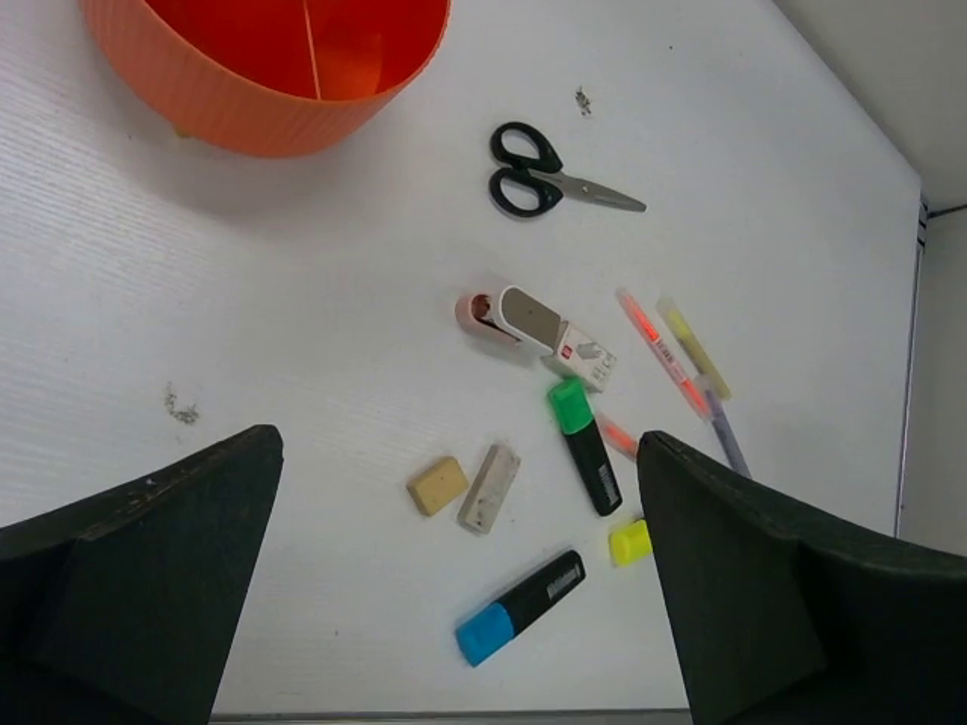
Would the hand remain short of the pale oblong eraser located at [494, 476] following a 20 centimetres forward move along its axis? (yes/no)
No.
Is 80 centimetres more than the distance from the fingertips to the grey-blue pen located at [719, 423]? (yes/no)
Yes.
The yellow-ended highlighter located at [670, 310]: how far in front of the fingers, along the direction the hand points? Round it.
About 27 centimetres.
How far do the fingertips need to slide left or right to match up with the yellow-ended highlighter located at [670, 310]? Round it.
Right 16 centimetres.
